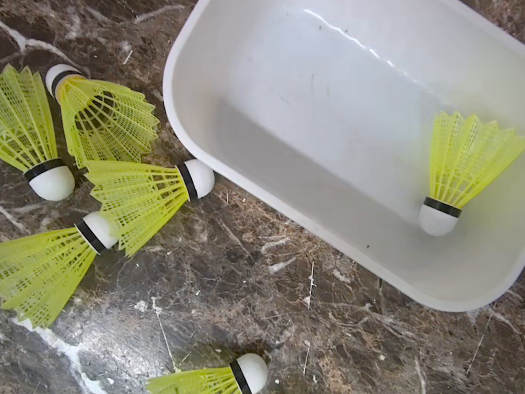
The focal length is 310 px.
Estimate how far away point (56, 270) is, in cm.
20.6
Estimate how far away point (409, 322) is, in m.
0.253
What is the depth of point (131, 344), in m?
0.244
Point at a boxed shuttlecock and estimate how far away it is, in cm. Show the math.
Position in the image: (465, 163)
Endpoints: (431, 143), (482, 190)
Size in pixels = sqrt((482 - 431)^2 + (190 - 143)^2) = 69 px
True size: about 4.7 cm
Depth = focal length * true size / size in pixels = 310 * 4.7 / 69 = 21.1 cm
